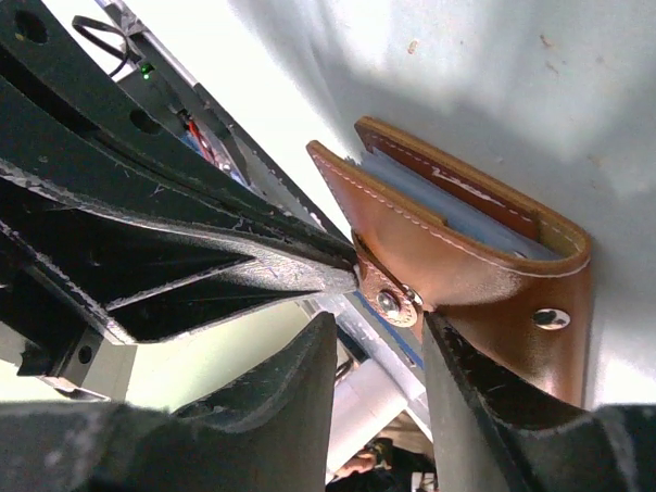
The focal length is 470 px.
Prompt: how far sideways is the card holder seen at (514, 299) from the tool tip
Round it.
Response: Roughly 0.03 m right.

